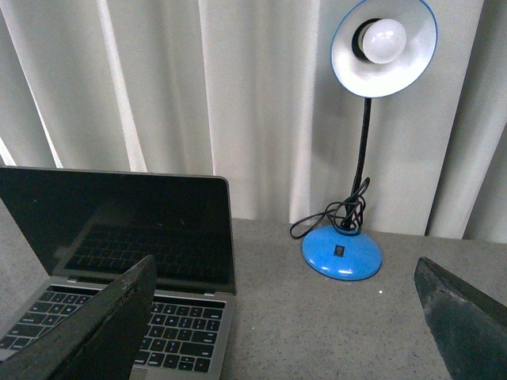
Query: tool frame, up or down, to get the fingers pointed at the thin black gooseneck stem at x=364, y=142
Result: down
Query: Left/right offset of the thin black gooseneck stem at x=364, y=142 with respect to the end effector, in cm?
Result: right by 16.5 centimeters
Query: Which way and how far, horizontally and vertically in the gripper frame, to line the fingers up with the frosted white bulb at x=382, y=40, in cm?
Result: right by 13.9 centimeters; up by 4.2 centimeters
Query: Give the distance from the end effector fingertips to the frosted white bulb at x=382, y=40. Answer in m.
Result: 0.356 meters
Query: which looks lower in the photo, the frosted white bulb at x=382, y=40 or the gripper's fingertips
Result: the gripper's fingertips
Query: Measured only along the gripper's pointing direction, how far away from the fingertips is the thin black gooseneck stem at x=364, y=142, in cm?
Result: 39.8 centimeters
